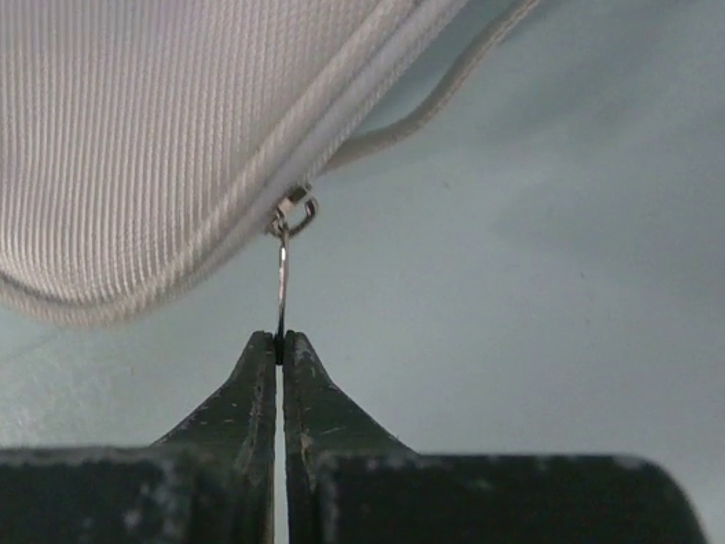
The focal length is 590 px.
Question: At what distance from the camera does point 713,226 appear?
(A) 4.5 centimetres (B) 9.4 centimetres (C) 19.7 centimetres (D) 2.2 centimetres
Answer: (C)

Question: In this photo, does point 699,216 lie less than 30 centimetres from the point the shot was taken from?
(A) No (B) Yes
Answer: (B)

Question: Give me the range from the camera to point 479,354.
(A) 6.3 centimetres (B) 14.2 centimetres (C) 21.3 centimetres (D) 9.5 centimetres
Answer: (C)

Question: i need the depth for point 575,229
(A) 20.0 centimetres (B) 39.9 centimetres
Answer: (A)

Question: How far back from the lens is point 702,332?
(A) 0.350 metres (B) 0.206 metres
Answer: (B)

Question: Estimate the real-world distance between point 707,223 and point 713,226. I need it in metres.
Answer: 0.002 metres

